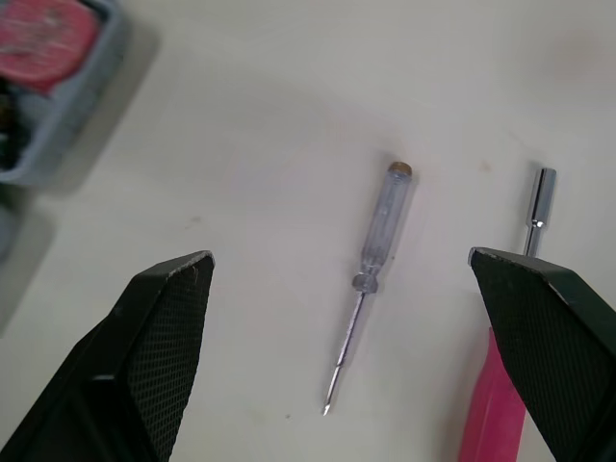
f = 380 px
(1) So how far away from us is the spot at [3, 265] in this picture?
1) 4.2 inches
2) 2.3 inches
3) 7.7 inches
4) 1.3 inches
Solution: 3
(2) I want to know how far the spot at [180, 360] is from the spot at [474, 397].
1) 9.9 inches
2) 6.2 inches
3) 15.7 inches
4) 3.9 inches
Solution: 2
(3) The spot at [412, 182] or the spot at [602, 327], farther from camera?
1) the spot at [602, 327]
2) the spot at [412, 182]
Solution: 2
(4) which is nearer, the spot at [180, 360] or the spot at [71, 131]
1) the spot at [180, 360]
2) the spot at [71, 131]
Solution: 1
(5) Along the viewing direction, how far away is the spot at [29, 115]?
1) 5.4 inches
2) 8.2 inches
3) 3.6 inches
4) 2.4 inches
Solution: 2
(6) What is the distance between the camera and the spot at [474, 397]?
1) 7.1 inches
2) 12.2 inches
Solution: 1
